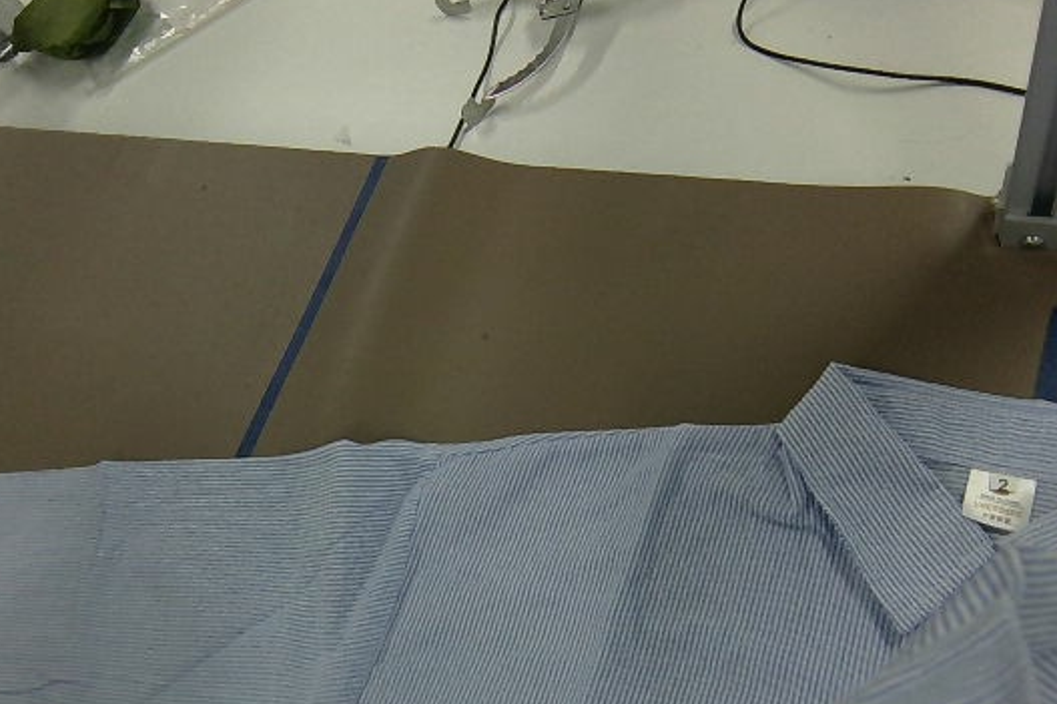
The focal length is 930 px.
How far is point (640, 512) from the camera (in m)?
0.442
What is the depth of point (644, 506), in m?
0.443
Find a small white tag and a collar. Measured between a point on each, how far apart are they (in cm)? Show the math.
Small white tag: at (997, 500), depth ≈ 39.3 cm
Collar: at (859, 438), depth ≈ 41.7 cm
Gap in the image plane ≈ 5.7 cm
Depth gap = 41.7 − 39.3 = 2.4 cm
Distance = √(gap in the image plane² + depth gap²) = √(5.7² + 2.4²) = 6.2 cm
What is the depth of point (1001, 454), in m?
0.401
